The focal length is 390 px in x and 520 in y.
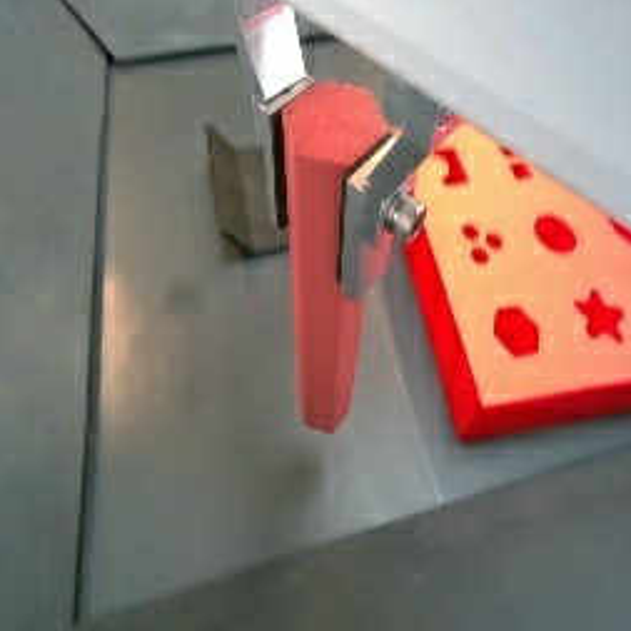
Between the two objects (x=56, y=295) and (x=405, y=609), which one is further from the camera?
(x=56, y=295)

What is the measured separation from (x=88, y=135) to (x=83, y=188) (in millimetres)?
66

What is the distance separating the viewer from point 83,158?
0.397m

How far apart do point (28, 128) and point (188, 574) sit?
13.38 inches

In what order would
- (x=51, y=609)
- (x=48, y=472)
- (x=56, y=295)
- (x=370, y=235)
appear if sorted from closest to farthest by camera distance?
(x=370, y=235) < (x=51, y=609) < (x=48, y=472) < (x=56, y=295)

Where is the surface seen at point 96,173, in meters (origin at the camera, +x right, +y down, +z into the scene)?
(-0.231, -0.112, 0.401)

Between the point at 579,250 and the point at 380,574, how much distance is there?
10.27 inches

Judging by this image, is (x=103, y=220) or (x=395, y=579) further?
(x=103, y=220)

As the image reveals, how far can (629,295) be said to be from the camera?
12.17 inches

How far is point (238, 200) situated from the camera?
386 millimetres

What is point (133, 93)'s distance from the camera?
48.4cm

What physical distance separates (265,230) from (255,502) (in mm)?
194

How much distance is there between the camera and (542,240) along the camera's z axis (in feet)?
1.087

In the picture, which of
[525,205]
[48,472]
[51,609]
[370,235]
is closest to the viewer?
[370,235]

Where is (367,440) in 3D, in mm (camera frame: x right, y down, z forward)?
(40, 72, 302)

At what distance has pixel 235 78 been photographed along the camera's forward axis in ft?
1.654

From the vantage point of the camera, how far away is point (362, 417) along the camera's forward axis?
30.9 centimetres

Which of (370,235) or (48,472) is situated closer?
(370,235)

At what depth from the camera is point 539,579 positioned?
0.205 meters

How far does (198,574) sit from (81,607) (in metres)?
0.075

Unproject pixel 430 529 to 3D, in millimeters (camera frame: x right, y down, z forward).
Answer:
(74, 105, 253)

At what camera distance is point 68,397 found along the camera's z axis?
0.285 metres

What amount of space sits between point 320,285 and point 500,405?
0.175m
